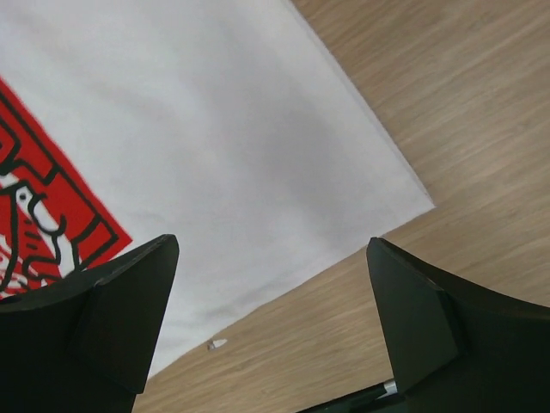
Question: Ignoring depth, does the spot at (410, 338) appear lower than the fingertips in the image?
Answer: yes

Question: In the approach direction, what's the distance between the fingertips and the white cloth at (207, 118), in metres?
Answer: 0.132

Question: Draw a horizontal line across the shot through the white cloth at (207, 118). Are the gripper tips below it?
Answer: yes

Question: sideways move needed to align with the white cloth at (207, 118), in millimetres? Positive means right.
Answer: -50

